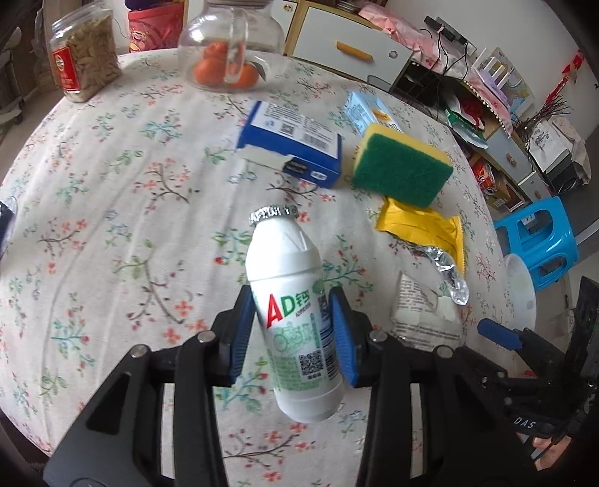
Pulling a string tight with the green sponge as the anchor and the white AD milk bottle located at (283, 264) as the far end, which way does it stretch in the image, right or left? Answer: left
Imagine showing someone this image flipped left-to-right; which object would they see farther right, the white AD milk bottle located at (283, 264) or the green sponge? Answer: the white AD milk bottle
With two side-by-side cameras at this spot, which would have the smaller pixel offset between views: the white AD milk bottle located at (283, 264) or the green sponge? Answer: the green sponge
